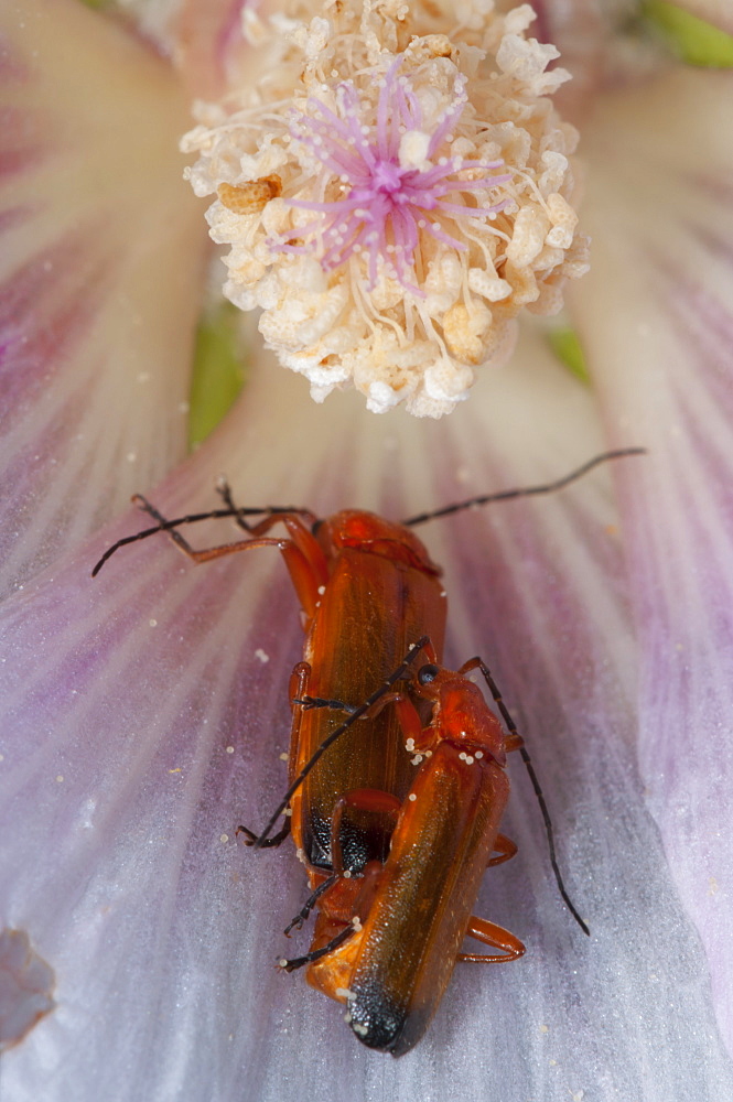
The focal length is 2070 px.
Range to the pink stigma in centimeters? A rough figure will do. Answer in a sentence.
Its depth is about 5 centimeters.

the green sepal at x=215, y=370 further than 2.5 centimeters from cam
Yes

Tell me the distance from the camera to the mating pair of beetles. In centimeters, please. A rough figure will do. Tell me briefly.
5 centimeters or so.

What's the z-distance of the surface at x=170, y=500 from the camera in centimeters? A rough figure will do. Tell me briefly.
Somewhere near 5 centimeters.

Can you tell how far the surface at x=379, y=140 is from the camera in centimeters? A rough figure will do. Tell me briefly.
5 centimeters, roughly.

What's the camera depth reading for the surface at x=57, y=589 in centimeters? A rough figure will do. Tell me briefly.
5 centimeters or so.

